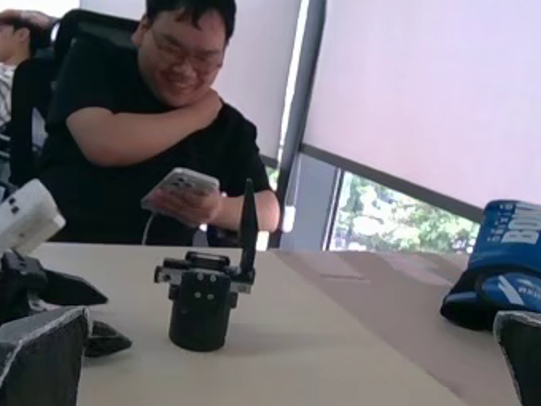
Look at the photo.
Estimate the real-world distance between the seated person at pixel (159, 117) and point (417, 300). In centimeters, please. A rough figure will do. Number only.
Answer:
69
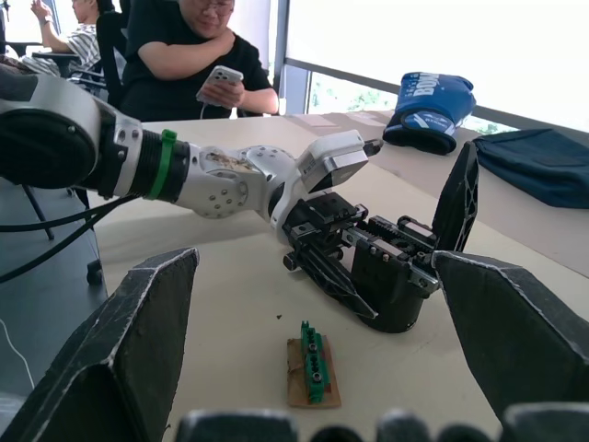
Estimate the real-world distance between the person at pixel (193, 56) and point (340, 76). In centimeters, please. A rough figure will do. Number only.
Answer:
54
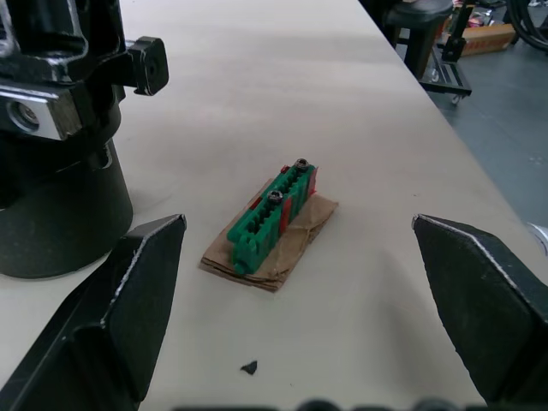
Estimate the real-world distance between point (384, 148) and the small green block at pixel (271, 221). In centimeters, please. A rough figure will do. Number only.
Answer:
9
